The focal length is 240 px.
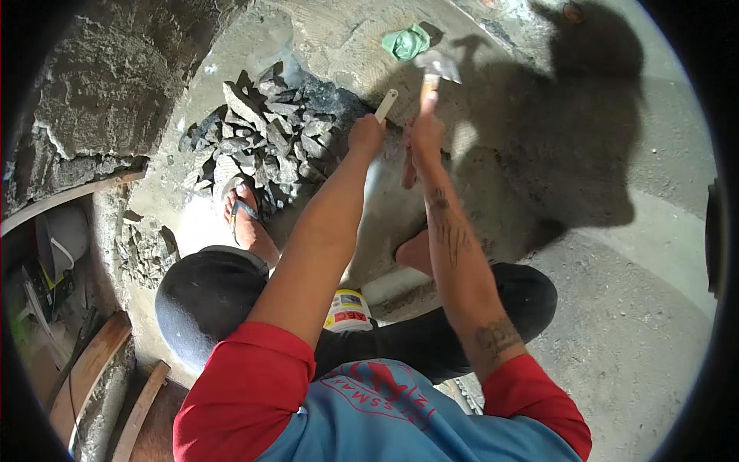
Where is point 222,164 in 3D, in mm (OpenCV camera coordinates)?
(-364, -194, 519)

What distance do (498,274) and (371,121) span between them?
0.406 metres

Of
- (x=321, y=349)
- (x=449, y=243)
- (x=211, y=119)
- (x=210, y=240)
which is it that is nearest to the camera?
(x=449, y=243)

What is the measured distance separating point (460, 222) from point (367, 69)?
46.9cm

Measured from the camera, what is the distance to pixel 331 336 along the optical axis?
1.420 feet

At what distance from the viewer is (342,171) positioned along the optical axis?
1.186 ft

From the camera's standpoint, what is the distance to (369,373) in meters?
0.286

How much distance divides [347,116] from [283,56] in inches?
10.32

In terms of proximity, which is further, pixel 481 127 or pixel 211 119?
pixel 481 127

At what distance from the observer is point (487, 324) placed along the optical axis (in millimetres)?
258

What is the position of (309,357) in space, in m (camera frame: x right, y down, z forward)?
(-0.046, 0.106, 0.189)

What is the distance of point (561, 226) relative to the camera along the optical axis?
0.719 meters

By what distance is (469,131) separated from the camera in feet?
1.982

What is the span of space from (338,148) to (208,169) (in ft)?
1.241

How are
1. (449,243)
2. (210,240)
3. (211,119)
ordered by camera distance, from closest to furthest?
(449,243) → (211,119) → (210,240)

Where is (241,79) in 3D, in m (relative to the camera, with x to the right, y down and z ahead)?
(-0.324, -0.429, 0.471)

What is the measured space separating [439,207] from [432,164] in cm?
7.3

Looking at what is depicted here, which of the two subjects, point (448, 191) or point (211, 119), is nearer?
point (448, 191)

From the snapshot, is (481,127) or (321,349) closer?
(321,349)

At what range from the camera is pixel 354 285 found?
739 millimetres

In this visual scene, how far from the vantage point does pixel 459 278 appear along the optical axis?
0.312 meters

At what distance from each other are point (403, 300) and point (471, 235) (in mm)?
520

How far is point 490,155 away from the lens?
2.146 ft
